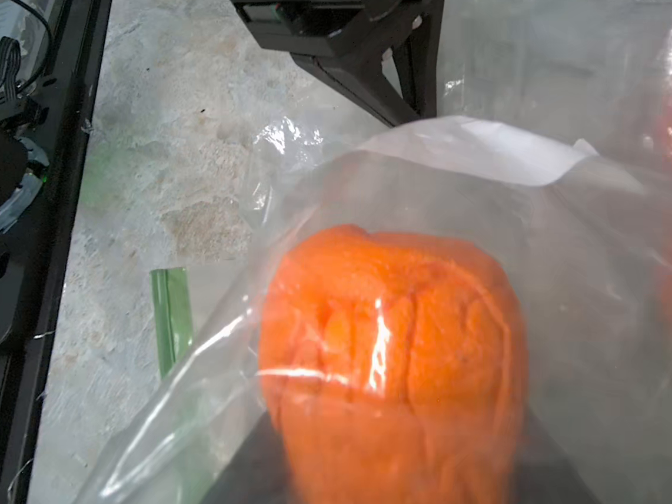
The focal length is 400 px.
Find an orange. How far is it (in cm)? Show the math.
Pixel: (393, 357)
Endpoints: (261, 387), (525, 397)
Span in pixels = sqrt((525 - 261)^2 + (397 - 387)^2) = 264 px
True span: about 5.1 cm
Distance = focal length * true span / span in pixels = 400 * 5.1 / 264 = 7.7 cm
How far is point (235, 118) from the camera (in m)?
0.259
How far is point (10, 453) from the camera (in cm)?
17.4
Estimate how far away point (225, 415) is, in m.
0.166
